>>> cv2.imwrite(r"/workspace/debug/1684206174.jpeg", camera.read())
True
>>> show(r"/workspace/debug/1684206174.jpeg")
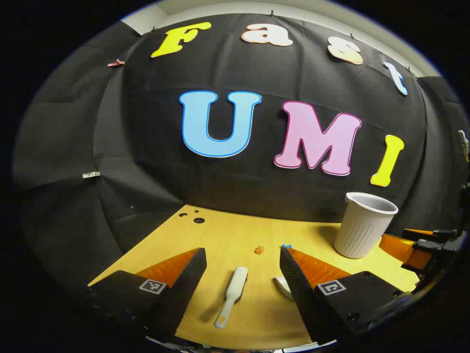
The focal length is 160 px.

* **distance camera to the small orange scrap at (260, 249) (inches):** 19.5
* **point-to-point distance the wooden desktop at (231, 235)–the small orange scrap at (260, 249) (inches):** 5.5
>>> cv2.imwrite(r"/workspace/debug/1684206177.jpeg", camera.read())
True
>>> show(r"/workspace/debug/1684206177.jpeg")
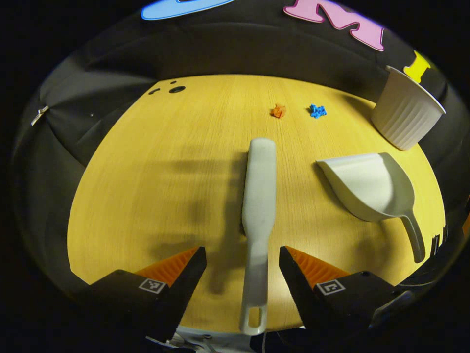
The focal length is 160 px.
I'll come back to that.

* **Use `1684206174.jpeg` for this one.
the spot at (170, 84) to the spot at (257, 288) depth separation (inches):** 8.5
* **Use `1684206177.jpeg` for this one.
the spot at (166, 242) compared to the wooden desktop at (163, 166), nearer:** spot at (166, 242)
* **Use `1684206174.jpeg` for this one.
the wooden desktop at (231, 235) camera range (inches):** 23.1
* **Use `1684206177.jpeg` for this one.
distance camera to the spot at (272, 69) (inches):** 16.2
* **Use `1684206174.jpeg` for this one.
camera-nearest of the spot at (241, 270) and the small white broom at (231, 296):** small white broom at (231, 296)
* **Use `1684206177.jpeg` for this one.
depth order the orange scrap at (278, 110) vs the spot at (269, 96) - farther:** spot at (269, 96)
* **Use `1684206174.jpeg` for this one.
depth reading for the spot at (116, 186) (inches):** 24.1
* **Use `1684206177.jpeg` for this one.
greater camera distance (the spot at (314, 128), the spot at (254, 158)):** spot at (314, 128)
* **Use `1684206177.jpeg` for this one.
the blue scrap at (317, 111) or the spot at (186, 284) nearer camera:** spot at (186, 284)
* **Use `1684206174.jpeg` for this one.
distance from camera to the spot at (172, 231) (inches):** 22.3
